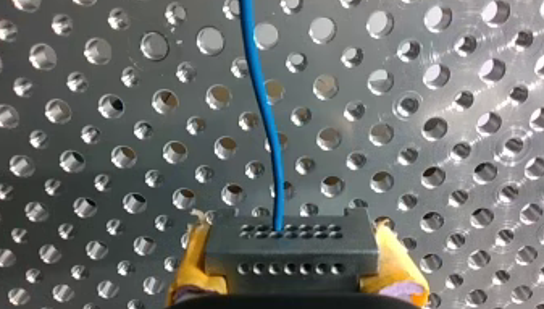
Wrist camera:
| the spot at column 178, row 249 distance to camera | 20.6 centimetres. |
| camera depth of the spot at column 5, row 220 | 20.2 centimetres. |
| lens-to-spot at column 192, row 248 distance | 13.0 centimetres. |
| 3D distance between the spot at column 367, row 2 and the spot at column 231, row 97 | 5.9 centimetres. |
| Euclidean distance the spot at column 225, row 7 to the spot at column 5, row 220 | 12.5 centimetres. |
| spatial distance the spot at column 178, row 249 to the spot at column 192, row 248 | 8.0 centimetres. |
